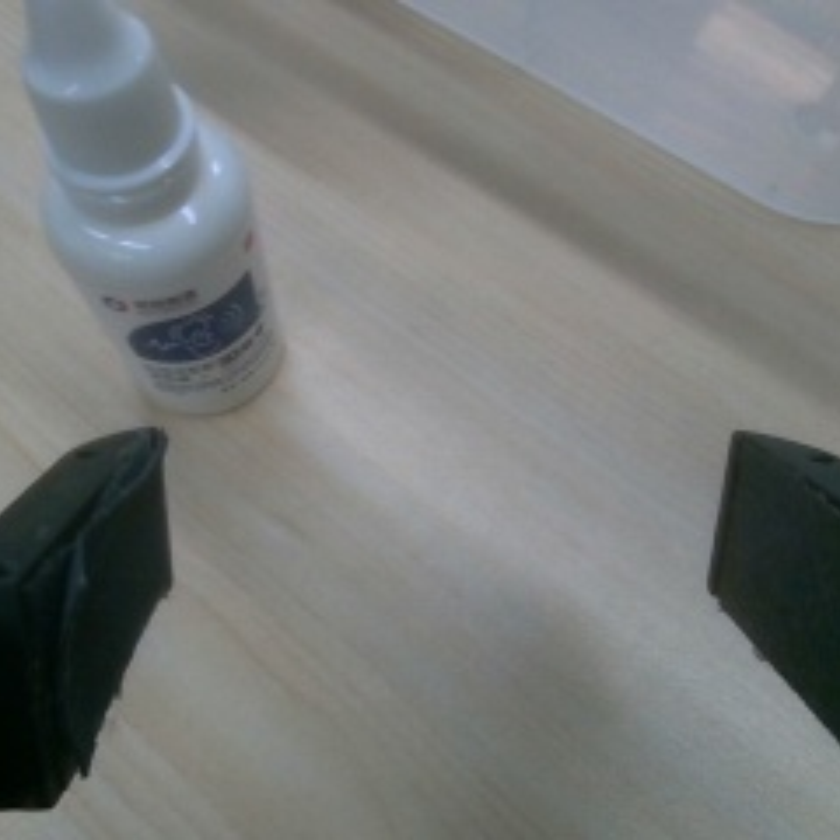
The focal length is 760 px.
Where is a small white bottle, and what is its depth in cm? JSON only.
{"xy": [145, 204], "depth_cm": 10.0}
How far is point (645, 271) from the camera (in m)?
0.162
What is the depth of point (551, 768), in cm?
12.6
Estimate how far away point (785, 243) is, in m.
0.164
